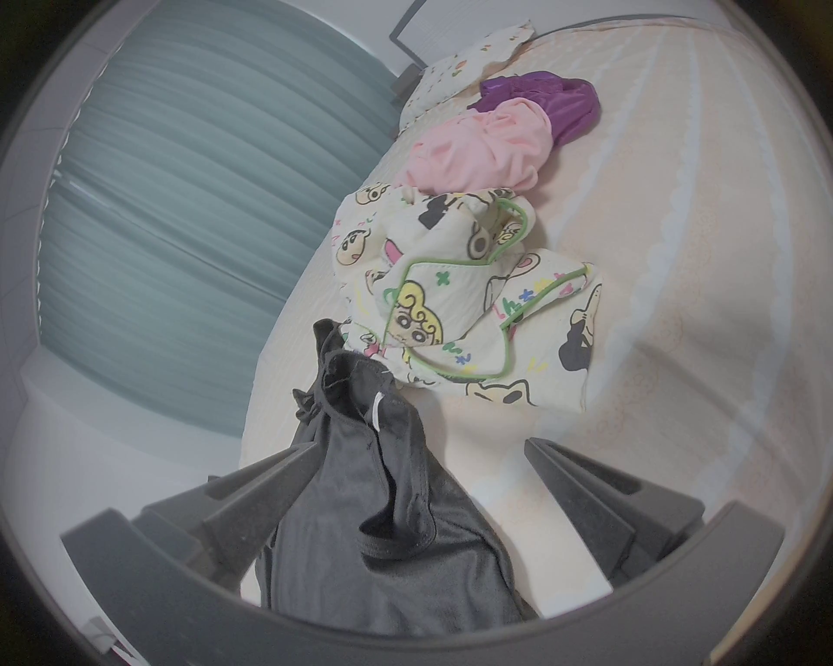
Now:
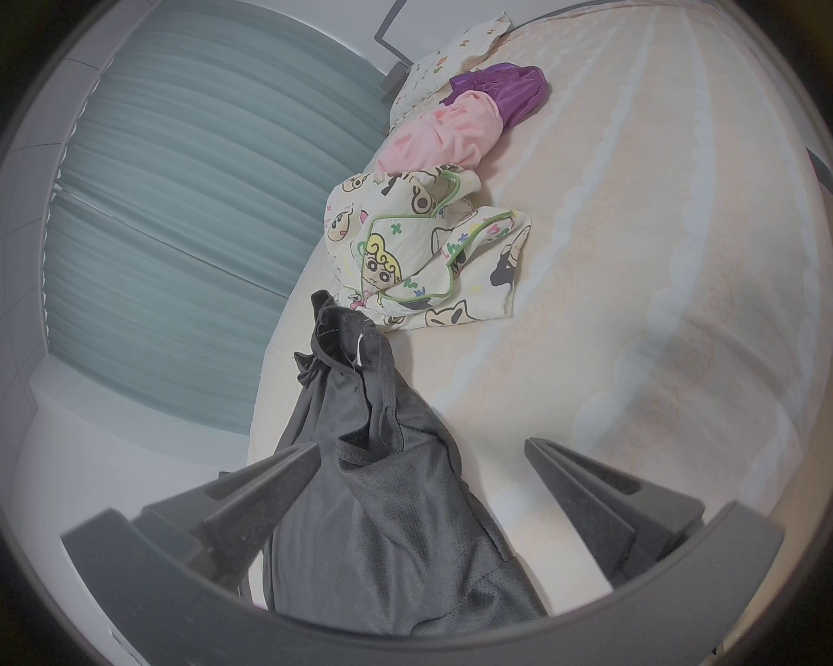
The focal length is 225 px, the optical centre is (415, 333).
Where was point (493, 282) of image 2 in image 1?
[565, 364]
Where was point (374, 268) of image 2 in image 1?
[405, 325]
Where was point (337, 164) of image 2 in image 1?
[342, 166]
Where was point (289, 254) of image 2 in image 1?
[288, 256]
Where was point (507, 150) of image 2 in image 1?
[558, 174]
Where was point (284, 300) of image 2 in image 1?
[281, 304]
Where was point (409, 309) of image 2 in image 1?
[448, 380]
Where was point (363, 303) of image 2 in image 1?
[381, 351]
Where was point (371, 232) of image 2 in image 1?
[406, 278]
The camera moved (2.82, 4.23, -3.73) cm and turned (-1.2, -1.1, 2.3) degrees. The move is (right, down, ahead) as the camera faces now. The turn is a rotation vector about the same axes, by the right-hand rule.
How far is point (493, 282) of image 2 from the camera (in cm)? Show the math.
Match in image 1: (565, 364)
Lens distortion: too large to triangulate
Depth by eye ≈ 13.5 cm
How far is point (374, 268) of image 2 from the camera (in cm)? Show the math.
Match in image 1: (405, 325)
Lens distortion: small
Corrected for the turn = (405, 325) rotated by (1.2, 1.1, -2.3) degrees = (409, 321)
Disparity in y = 321 - 268 = 53 px
Pixels from centre = 321 - 333 = -12 px
Depth = (focal length · move down - pixels from centre · move ahead) / disparity = (225 · 4.23 - (-12) · (-3.73)) / 53 = (951.75 - 44.76) / 53 = 906.99 / 53 = 17.1 cm
